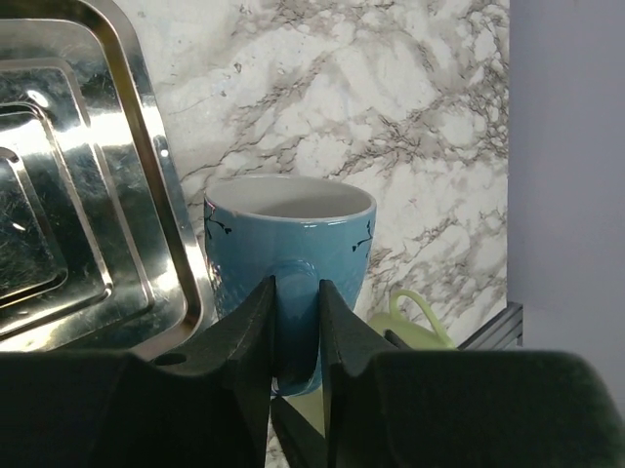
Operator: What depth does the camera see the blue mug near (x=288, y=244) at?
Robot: 150 mm
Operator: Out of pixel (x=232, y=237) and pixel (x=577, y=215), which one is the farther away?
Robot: pixel (x=577, y=215)
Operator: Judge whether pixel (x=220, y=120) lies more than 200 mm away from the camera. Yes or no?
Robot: yes
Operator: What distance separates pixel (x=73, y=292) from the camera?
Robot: 253 mm
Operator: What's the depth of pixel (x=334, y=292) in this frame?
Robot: 127 mm
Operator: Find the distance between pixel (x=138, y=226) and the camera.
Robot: 273 mm
